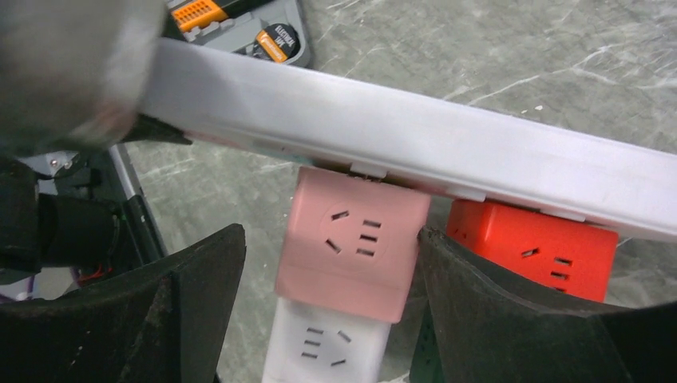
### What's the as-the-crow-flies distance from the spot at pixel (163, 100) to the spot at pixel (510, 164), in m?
0.131 m

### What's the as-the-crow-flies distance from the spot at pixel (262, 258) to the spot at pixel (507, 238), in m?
0.203 m

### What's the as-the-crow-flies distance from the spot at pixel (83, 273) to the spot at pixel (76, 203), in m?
0.075 m

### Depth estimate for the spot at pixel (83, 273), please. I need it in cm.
Its depth is about 32.8 cm.

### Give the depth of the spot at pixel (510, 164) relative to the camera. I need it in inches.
Maybe 4.8 in.

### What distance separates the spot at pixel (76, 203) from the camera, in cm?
30.0 cm, roughly.

